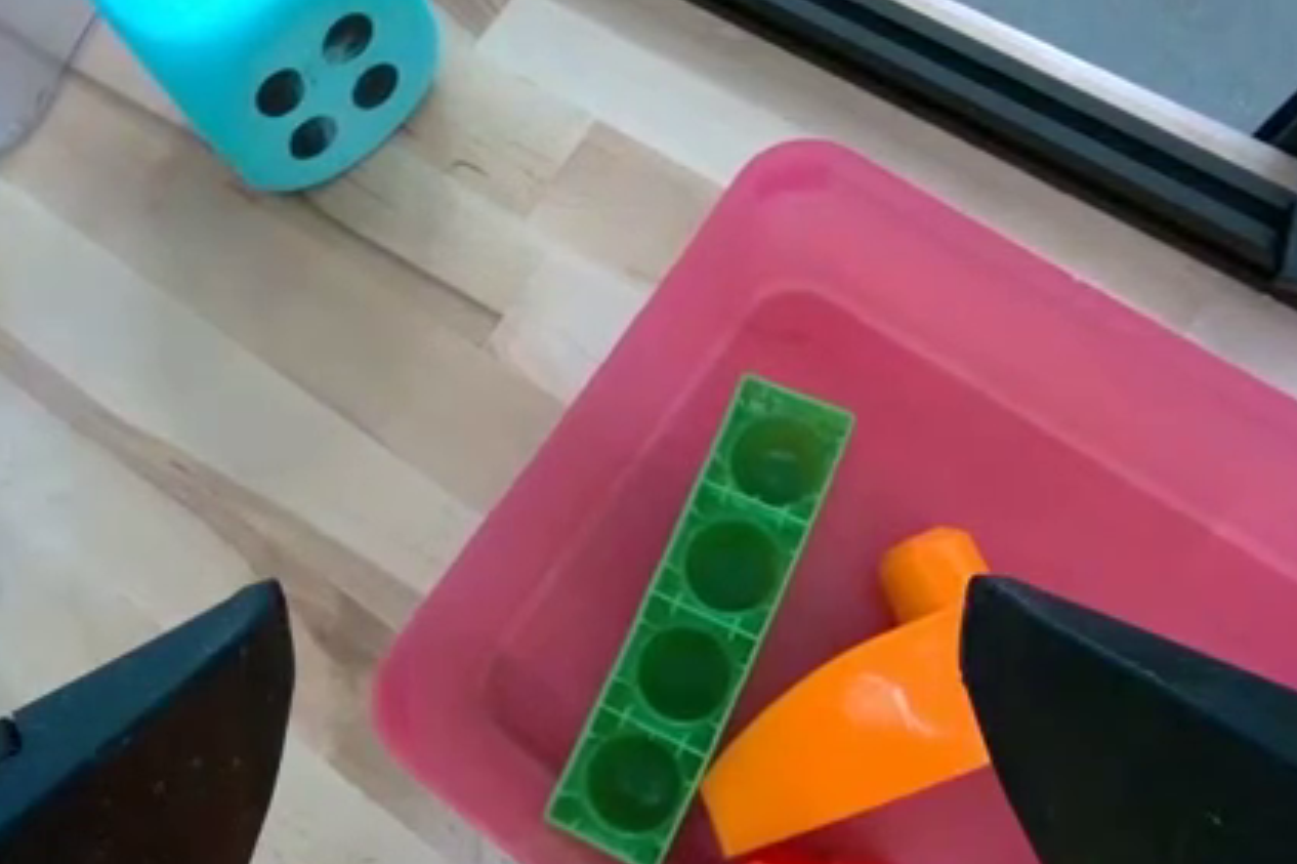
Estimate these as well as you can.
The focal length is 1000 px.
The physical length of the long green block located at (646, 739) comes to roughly 12.5 cm.
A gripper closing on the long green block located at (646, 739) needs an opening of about 3.1 cm.
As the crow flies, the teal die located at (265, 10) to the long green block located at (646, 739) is 22.0 cm.
